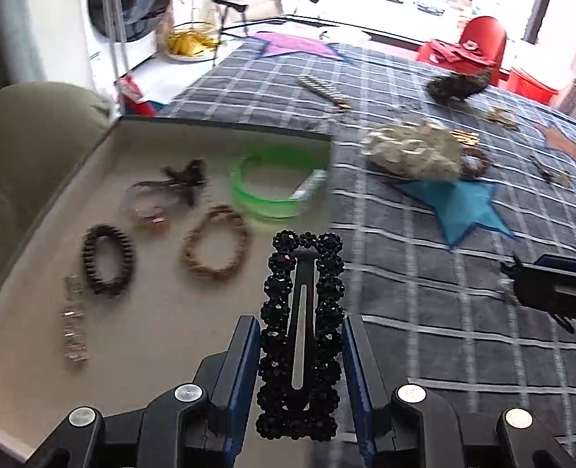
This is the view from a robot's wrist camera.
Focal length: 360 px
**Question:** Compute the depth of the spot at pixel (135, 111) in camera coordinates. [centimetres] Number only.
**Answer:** 119.1

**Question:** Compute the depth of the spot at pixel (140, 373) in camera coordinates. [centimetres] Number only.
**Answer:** 18.4

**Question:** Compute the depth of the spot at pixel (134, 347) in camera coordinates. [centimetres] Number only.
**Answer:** 19.4

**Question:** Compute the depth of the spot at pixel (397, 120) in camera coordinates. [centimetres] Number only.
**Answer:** 40.2

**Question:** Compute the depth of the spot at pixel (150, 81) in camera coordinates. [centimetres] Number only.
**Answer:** 160.0

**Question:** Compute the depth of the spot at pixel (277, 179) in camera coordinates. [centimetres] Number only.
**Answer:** 30.1

